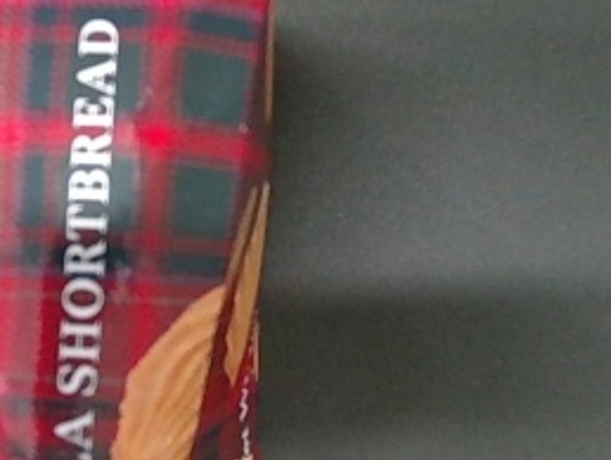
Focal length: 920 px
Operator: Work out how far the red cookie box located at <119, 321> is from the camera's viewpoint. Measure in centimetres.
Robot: 10.0 cm
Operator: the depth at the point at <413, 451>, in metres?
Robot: 0.213 m
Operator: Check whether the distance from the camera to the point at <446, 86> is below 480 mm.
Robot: yep
